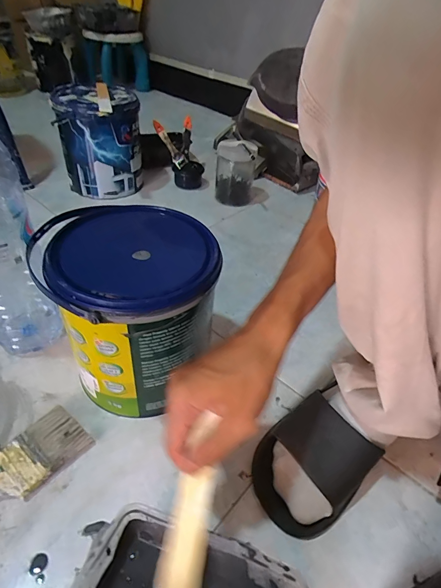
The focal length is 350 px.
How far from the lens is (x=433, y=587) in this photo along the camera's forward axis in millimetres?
309

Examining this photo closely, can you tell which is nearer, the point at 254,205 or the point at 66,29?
the point at 254,205

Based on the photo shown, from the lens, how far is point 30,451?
15.18 inches

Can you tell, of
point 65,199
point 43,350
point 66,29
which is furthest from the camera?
point 66,29

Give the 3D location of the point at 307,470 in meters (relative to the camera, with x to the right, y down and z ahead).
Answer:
(0.092, 0.185, 0.373)

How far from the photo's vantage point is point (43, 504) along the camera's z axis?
362mm

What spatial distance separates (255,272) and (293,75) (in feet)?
1.68

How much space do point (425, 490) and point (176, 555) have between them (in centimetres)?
29.6

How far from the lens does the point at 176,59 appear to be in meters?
1.47

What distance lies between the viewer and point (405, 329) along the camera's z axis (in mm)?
252

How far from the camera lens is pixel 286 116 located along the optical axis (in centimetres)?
83.5

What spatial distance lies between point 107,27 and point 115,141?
91.7cm

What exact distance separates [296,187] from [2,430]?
800 mm

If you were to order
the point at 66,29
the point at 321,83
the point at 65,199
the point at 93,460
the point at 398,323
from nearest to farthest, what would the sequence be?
the point at 321,83 < the point at 398,323 < the point at 93,460 < the point at 65,199 < the point at 66,29

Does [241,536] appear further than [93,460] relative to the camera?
No

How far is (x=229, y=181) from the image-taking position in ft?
2.76

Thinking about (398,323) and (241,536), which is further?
(241,536)

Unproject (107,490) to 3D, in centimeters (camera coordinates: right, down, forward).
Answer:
(-12.0, 20.9, 37.6)

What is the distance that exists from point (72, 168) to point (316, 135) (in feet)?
2.21

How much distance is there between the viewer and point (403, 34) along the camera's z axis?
143 millimetres

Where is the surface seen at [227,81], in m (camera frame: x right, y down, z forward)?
(0.028, -0.818, 1.362)

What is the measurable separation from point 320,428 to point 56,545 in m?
0.29

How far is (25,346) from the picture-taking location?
49.0cm
